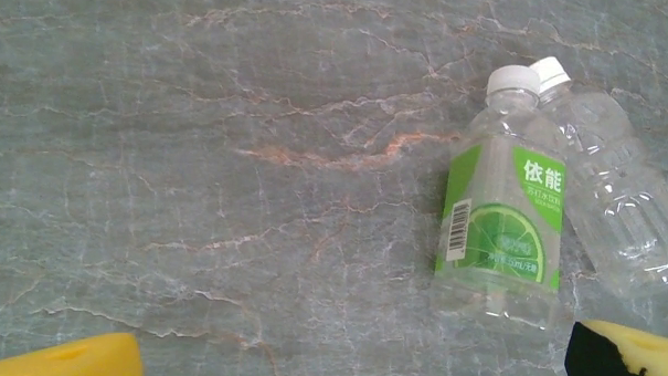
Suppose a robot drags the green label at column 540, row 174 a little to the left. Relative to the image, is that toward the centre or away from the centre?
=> toward the centre
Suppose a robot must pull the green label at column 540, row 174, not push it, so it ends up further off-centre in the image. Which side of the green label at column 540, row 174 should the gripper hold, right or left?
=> right
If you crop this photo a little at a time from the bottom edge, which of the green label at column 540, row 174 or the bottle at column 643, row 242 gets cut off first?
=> the bottle
